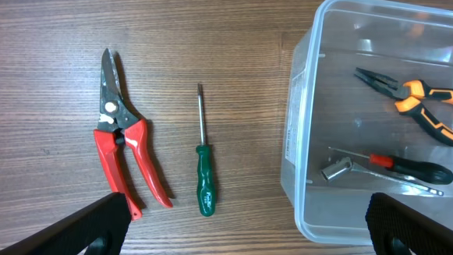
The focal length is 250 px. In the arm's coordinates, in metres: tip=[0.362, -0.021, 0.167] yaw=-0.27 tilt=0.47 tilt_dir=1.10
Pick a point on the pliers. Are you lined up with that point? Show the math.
Pliers: at (122, 129)
Going straight down, the gripper lands at: (232, 147)
Gap right in the picture ≈ -0.111 m
Gap up in the picture ≈ 0.020 m
Picture right, in the arm's axes = (cos(yaw), sin(yaw)) = (cos(-0.27), sin(-0.27)) = (0.964, -0.267)
Picture up, in the arm's axes = (-sin(yaw), cos(yaw)) = (0.267, 0.964)
Move = gap right × picture right + gap up × picture up = -0.111 × (0.964, -0.267) + 0.020 × (0.267, 0.964) = (-0.102, 0.049) m
New position = tip + move = (0.362, -0.021) + (-0.102, 0.049) = (0.260, 0.028) m
Length of the move = √((-0.102)² + 0.049²) = 0.113 m
Lined up (within 0.02 m)? 0.113 ≥ 0.02, so no
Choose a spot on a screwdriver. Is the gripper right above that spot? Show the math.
Screwdriver: at (205, 172)
Going straight down, the gripper lands at: (232, 147)
Gap right in the picture ≈ -0.028 m
Gap up in the picture ≈ -0.023 m
Picture right, in the arm's axes = (cos(yaw), sin(yaw)) = (cos(-0.27), sin(-0.27)) = (0.964, -0.267)
Picture up, in the arm's axes = (-sin(yaw), cos(yaw)) = (0.267, 0.964)
Move = gap right × picture right + gap up × picture up = -0.028 × (0.964, -0.267) + (-0.023) × (0.267, 0.964) = (-0.033, -0.015) m
New position = tip + move = (0.362, -0.021) + (-0.033, -0.015) = (0.329, -0.036) m
Length of the move = √((-0.033)² + (-0.015)²) = 0.036 m
Lined up (within 0.02 m)? 0.036 ≥ 0.02, so no
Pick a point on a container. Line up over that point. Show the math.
Container: at (409, 41)
Going straight down, the gripper lands at: (232, 147)
Gap right in the picture ≈ 0.173 m
Gap up in the picture ≈ 0.109 m
Picture right, in the arm's axes = (cos(yaw), sin(yaw)) = (cos(-0.27), sin(-0.27)) = (0.964, -0.267)
Picture up, in the arm's axes = (-sin(yaw), cos(yaw)) = (0.267, 0.964)
Move = gap right × picture right + gap up × picture up = 0.173 × (0.964, -0.267) + 0.109 × (0.267, 0.964) = (0.196, 0.059) m
New position = tip + move = (0.362, -0.021) + (0.196, 0.059) = (0.558, 0.038) m
Length of the move = √(0.196² + 0.059²) = 0.205 m
Lined up already (within 0.02 m)? 0.205 ≥ 0.02, so no
